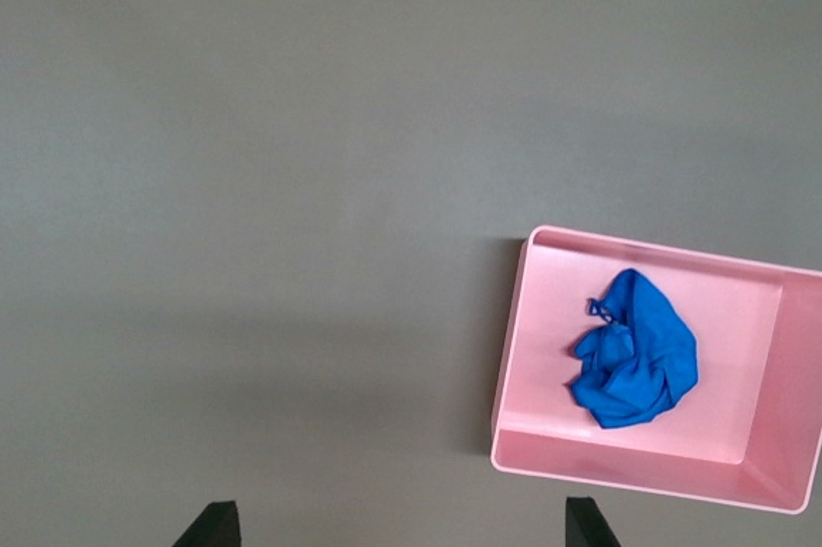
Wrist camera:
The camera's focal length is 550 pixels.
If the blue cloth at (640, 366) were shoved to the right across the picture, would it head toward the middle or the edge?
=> the edge
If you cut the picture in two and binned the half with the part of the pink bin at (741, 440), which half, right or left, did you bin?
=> right
